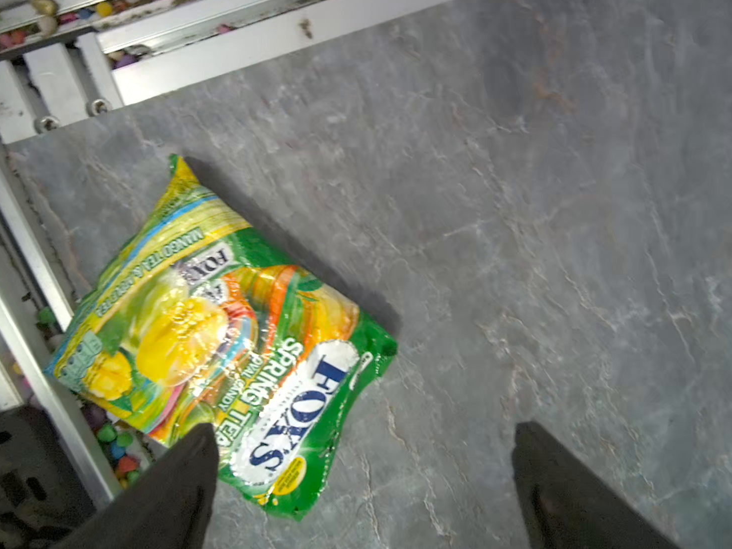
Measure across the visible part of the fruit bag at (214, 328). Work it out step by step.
True size: about 15.2 cm
Edge pixels: (109, 263), (347, 411)
Size in pixels = sqrt((347 - 109)^2 + (411 - 263)^2) = 280 px
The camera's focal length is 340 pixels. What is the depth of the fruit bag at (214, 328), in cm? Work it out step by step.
Distance = focal length * true size / size in pixels = 340 * 15.2 / 280 = 18.5 cm
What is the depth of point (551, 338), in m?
0.225
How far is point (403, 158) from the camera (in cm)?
19.5
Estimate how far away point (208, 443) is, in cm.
10.1
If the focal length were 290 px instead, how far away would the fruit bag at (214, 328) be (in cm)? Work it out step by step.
Distance = focal length * true size / size in pixels = 290 * 15.2 / 280 = 15.7 cm
